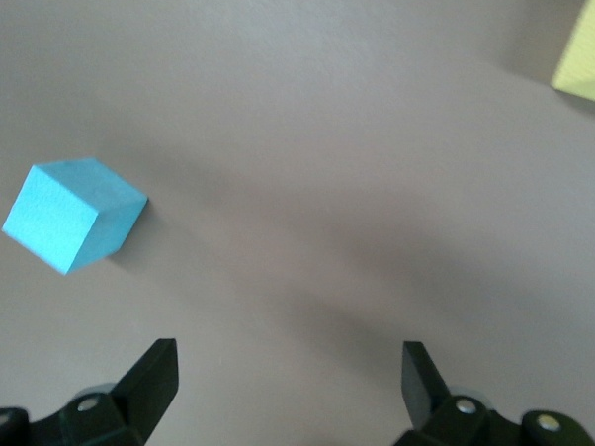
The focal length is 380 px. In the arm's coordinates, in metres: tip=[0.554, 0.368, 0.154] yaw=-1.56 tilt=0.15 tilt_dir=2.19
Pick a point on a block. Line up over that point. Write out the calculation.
Block: pixel (75, 211)
Going straight down, the gripper lands at: (328, 243)
Offset right in the picture ~ -0.177 m
Offset up in the picture ~ 0.037 m
Picture right, in the arm's axes = (cos(yaw), sin(yaw)) = (cos(-1.56), sin(-1.56)) = (0.011, -1.000)
Picture up, in the arm's axes = (-sin(yaw), cos(yaw)) = (1.000, 0.011)
Move = offset right * picture right + offset up * picture up = -0.177 * (0.011, -1.000) + 0.037 * (1.000, 0.011) = (0.035, 0.177) m
New position = tip + move = (0.554, 0.368) + (0.035, 0.177) = (0.589, 0.545) m
Distance to move = sqrt(0.035**2 + 0.177**2) = 0.180 m
Lined up before the move (within 0.02 m)? 0.180 >= 0.02, so no
